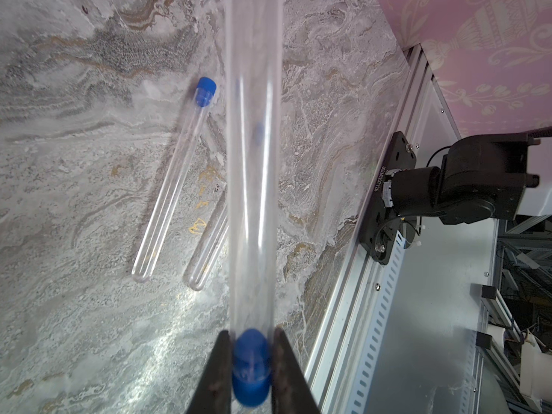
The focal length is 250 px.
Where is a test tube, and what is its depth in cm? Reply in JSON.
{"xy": [196, 113], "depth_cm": 22.0}
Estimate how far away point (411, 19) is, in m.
0.479
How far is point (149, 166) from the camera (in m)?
0.196
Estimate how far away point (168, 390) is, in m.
0.195
